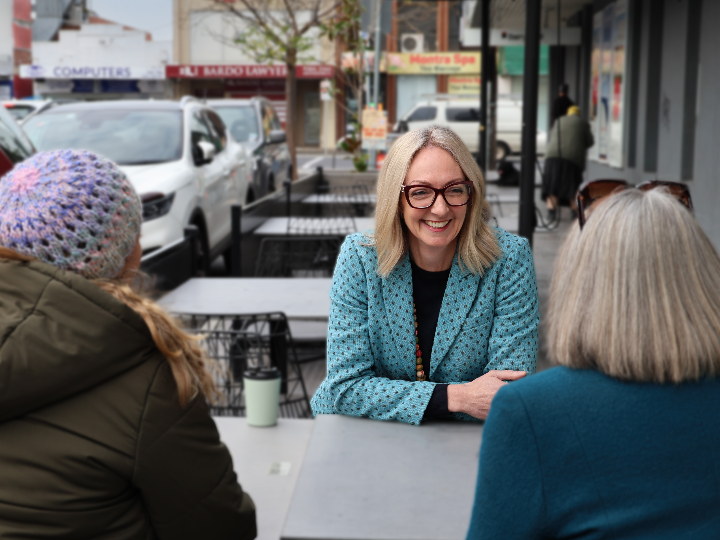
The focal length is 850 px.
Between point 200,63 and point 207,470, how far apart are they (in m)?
40.1

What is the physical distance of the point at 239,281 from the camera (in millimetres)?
5393

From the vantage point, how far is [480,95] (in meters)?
13.3

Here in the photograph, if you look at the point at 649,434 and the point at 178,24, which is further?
the point at 178,24

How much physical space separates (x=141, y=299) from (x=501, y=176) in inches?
653

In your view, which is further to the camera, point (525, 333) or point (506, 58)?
point (506, 58)

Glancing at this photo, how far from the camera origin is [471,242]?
243cm

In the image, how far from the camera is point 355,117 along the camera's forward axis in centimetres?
1893

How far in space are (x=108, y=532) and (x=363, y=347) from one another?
3.15 feet

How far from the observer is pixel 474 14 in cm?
1454

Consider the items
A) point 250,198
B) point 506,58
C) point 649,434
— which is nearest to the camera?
point 649,434

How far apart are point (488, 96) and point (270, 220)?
38.2 ft

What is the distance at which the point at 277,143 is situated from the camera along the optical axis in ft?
41.9

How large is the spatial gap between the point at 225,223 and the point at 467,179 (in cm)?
685

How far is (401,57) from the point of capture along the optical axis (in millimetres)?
39941

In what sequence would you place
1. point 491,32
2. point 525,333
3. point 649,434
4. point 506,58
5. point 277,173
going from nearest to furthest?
point 649,434 < point 525,333 < point 277,173 < point 491,32 < point 506,58

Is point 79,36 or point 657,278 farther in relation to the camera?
point 79,36

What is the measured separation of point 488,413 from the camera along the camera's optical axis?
1.42 metres

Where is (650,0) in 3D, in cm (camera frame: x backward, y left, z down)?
(-1134, -390, -361)

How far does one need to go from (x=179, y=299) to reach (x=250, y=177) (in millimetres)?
6111

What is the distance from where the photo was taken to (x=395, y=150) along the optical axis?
247cm

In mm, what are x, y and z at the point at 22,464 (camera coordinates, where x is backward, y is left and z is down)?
(-1518, 599, 344)

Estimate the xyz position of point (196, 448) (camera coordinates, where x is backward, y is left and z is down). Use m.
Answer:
(-1.66, 0.32, 0.35)
